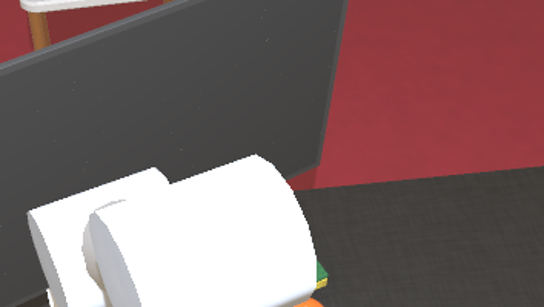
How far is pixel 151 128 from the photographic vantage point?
98.4 centimetres

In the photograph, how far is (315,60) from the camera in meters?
1.094

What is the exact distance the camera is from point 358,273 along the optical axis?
121.9cm

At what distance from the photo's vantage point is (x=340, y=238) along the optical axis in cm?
126.3

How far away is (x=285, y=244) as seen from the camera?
38.5cm

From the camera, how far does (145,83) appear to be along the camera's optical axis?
931 mm

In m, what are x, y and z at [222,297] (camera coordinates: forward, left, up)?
(0.373, 0.023, -0.066)

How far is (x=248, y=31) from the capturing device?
98.1 centimetres

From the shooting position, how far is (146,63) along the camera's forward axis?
91.3cm

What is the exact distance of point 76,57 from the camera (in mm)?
845
